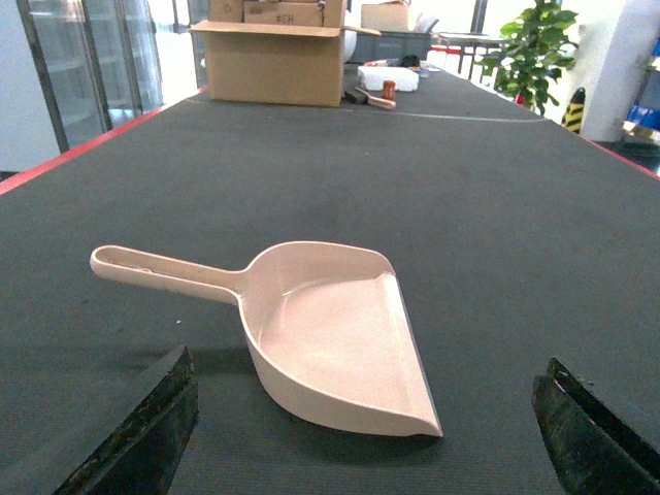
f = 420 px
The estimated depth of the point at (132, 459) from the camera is 7 cm.
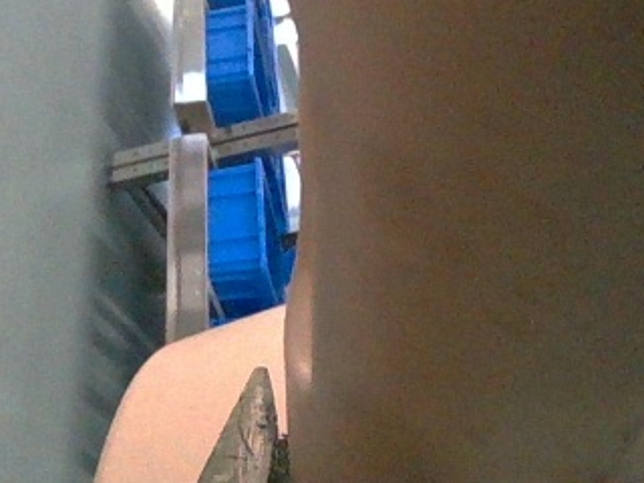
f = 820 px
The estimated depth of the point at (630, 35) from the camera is 5 cm.
